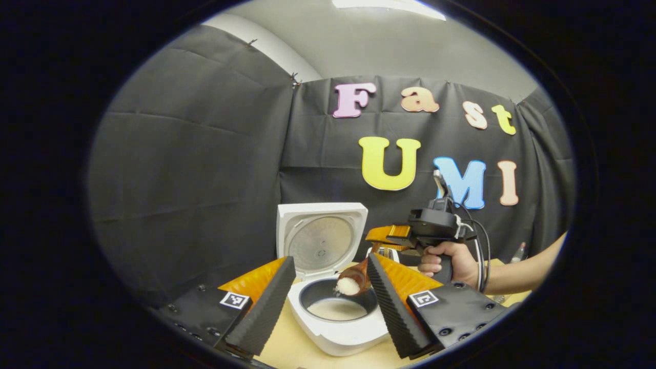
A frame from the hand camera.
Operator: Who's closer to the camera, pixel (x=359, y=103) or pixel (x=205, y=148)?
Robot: pixel (x=205, y=148)
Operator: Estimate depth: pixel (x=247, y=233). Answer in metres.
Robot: 0.780 m
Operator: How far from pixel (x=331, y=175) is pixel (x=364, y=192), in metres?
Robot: 0.225 m
